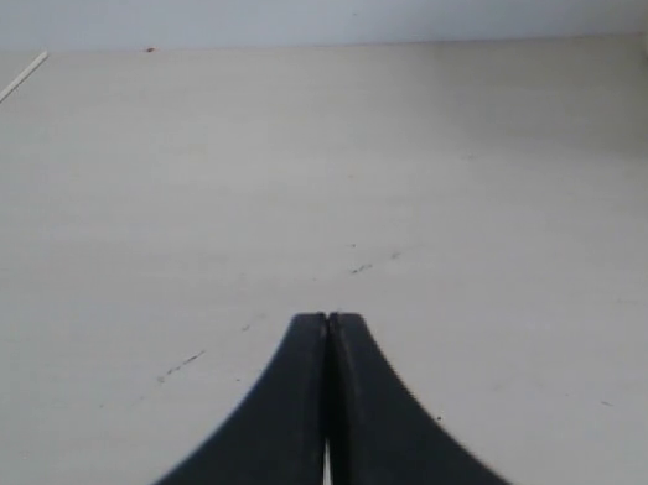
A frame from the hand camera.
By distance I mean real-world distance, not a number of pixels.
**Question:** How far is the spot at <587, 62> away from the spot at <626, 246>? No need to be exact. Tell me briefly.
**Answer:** Estimated: 277 millimeters.

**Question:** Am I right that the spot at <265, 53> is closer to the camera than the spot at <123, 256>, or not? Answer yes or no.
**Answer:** No

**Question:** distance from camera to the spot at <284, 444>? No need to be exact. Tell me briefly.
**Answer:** Around 75 millimeters.

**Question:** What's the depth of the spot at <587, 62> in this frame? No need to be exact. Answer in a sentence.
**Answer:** It's 587 millimeters away.

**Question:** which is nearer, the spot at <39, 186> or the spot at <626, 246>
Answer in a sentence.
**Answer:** The spot at <626, 246> is closer to the camera.

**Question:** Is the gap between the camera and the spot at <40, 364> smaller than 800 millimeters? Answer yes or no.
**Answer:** Yes

